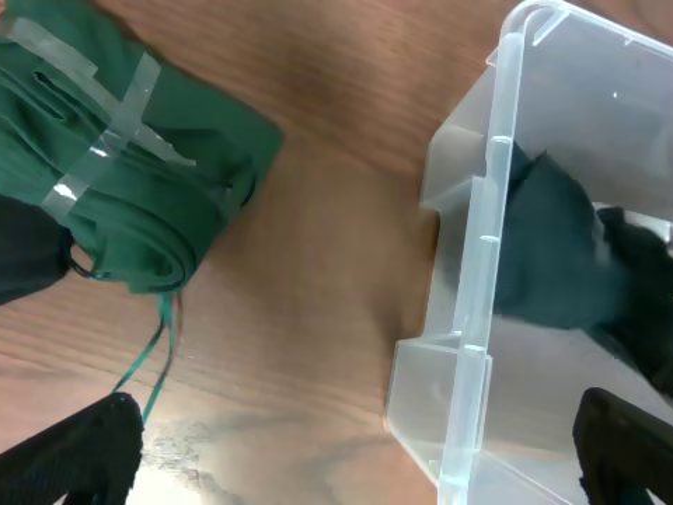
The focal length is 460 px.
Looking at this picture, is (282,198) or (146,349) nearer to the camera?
(146,349)

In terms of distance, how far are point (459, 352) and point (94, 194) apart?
20.2 centimetres

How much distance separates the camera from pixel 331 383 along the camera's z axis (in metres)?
0.316

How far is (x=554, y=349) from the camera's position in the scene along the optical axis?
0.358 metres

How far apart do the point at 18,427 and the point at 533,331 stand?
1.166 ft

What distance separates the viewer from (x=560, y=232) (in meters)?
0.291

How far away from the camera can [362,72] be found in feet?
1.159

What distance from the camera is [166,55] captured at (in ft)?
1.047

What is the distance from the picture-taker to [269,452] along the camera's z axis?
300mm

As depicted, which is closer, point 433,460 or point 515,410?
point 433,460

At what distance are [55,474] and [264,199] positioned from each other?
0.261 m

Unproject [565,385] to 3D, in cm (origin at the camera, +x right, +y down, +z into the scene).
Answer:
(18.3, 10.6, 35.7)

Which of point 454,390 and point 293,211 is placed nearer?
point 454,390

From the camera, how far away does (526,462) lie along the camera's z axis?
34.1 cm

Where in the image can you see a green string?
(166, 306)

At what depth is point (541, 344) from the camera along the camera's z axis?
35.6 centimetres

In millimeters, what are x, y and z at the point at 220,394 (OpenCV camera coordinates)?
(-75, 93, 298)

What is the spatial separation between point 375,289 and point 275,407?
0.107m
